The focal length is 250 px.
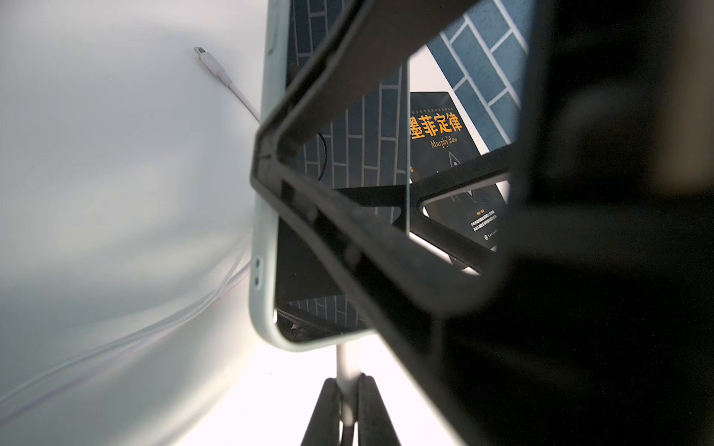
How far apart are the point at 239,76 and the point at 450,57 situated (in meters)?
0.401

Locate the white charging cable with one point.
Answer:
[346, 367]

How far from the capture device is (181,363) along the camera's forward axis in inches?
5.41

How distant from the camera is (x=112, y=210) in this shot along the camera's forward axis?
0.469 feet

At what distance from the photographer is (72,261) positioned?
0.421 ft

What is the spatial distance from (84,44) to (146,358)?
0.190 meters

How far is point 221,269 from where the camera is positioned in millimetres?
162

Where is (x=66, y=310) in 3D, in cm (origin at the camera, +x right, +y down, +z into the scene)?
(-14.0, 3.6, 12.2)

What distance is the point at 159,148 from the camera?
165 mm

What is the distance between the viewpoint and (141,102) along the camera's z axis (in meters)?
0.168

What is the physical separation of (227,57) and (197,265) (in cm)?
17.0

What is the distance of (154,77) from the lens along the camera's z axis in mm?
177

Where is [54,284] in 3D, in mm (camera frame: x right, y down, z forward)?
(-146, 24, 123)

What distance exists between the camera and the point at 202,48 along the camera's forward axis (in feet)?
0.664

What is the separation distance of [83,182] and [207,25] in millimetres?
159

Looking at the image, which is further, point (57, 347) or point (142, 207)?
point (142, 207)

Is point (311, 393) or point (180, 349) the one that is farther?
point (311, 393)

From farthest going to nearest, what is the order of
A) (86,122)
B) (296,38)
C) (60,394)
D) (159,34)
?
(159,34) → (86,122) → (60,394) → (296,38)
